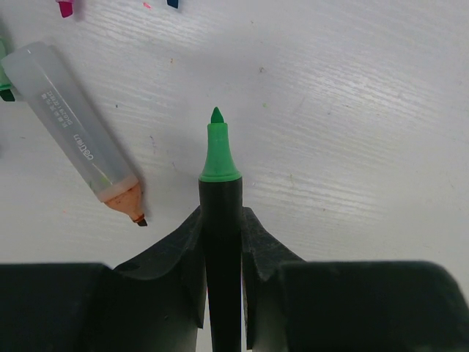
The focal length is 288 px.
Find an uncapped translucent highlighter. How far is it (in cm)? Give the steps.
Location: (77, 135)
Edges: (62, 150), (101, 123)
Apparent size = sqrt((101 - 62)^2 + (150 - 123)^2) = 47 px
Real size: about 2.3 cm
Distance = focal length * real size / apparent size = 288 * 2.3 / 47 = 14.1 cm
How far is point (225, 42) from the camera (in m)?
0.141
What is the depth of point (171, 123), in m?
0.153
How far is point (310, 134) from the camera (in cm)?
16.3
